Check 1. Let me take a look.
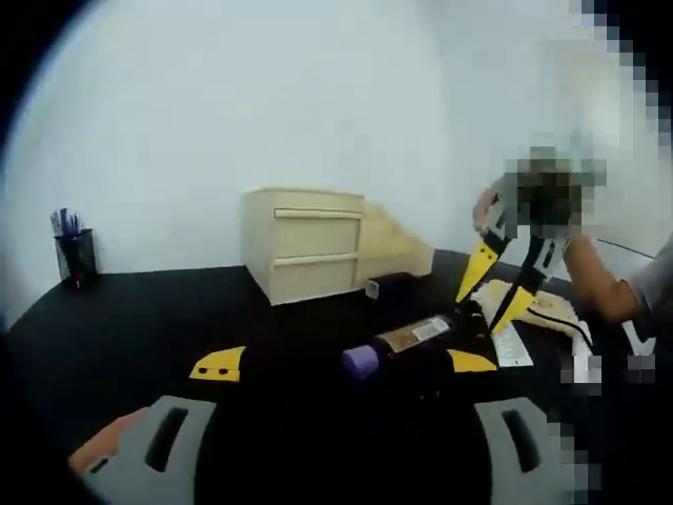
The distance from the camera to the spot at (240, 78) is 33 cm.
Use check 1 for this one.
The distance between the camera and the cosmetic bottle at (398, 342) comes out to 16 cm.
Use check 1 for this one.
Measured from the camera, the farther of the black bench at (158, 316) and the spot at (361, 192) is the spot at (361, 192).
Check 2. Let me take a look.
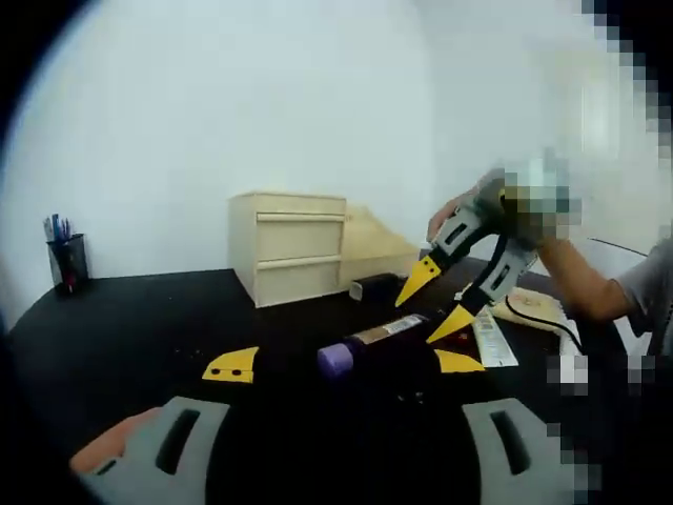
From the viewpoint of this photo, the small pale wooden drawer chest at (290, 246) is 28 cm away.
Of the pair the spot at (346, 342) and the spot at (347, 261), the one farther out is the spot at (347, 261).
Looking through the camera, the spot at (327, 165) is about 53 cm away.
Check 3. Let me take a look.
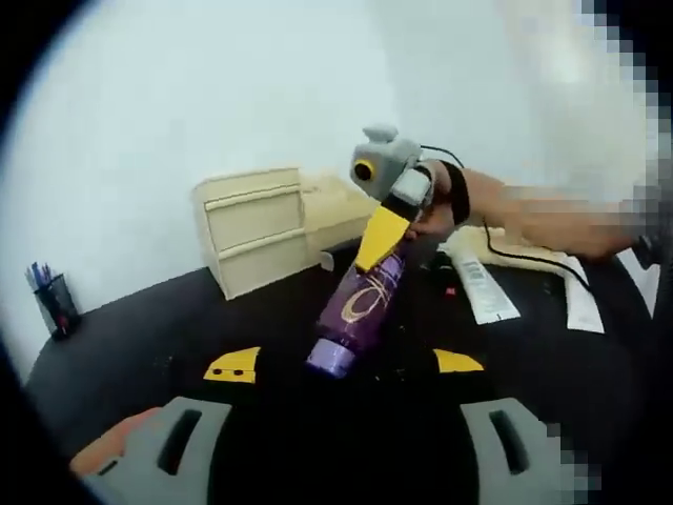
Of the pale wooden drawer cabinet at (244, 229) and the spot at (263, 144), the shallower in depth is the pale wooden drawer cabinet at (244, 229).
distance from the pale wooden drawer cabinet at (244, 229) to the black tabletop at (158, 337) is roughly 17 cm
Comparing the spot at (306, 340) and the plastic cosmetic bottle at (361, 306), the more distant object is the spot at (306, 340).
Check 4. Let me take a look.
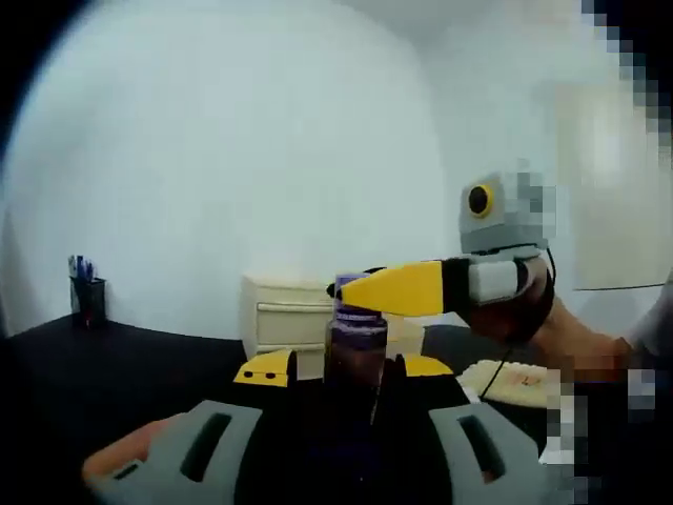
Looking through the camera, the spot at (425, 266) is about 10 cm away.
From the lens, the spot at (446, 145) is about 83 cm away.
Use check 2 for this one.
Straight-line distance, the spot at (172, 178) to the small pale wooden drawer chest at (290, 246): 30 cm.
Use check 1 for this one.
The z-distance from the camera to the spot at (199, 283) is 31 cm.
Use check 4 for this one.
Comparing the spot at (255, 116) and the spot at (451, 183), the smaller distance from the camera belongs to the spot at (255, 116).
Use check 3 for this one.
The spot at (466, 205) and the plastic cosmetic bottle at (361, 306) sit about 18 cm from each other.
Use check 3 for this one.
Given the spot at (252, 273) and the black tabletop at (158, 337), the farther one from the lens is the spot at (252, 273).
